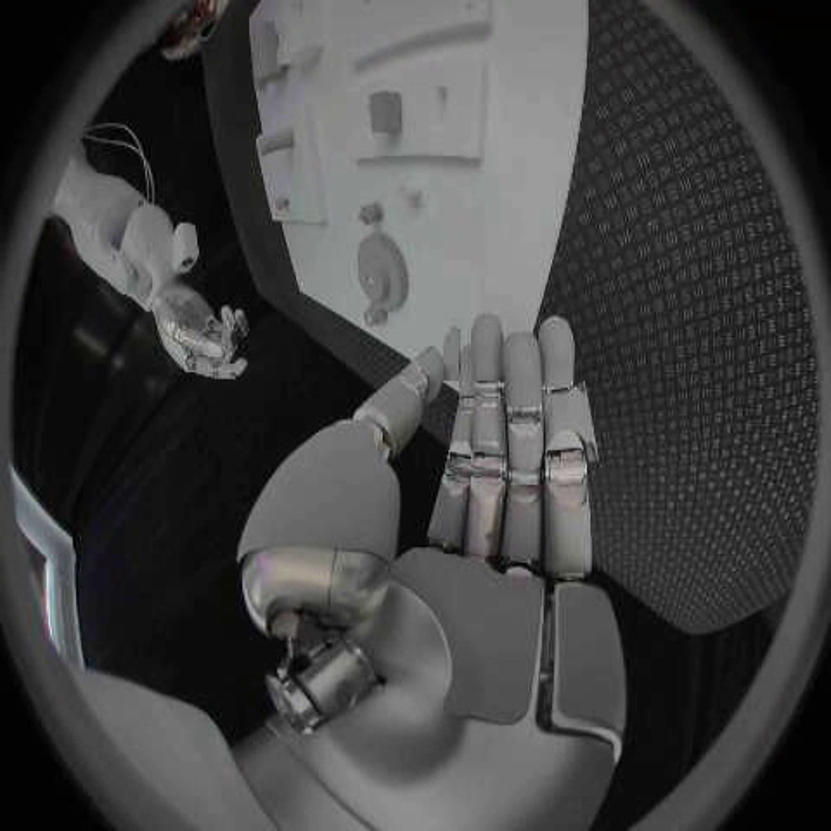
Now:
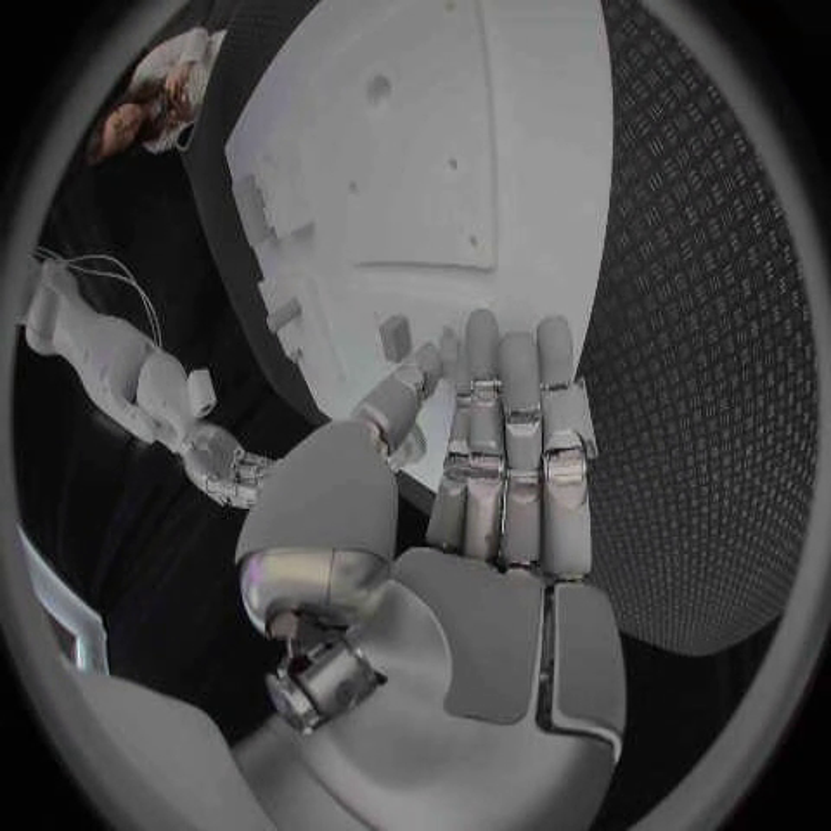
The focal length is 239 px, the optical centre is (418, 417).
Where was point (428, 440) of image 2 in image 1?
[408, 271]
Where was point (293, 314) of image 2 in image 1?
[285, 144]
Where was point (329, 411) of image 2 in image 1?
[309, 280]
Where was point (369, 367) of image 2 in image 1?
[354, 189]
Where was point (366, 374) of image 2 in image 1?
[349, 200]
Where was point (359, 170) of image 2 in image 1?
out of view
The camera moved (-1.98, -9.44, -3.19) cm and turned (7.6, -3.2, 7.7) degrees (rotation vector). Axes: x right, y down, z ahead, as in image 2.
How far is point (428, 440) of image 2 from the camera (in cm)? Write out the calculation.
Match in image 1: (408, 271)
Lens distortion: too large to triangulate
Depth ≈ 24.1 cm
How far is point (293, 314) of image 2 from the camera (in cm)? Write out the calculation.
Match in image 1: (285, 144)
Lens distortion: too large to triangulate
Depth ≈ 22.2 cm
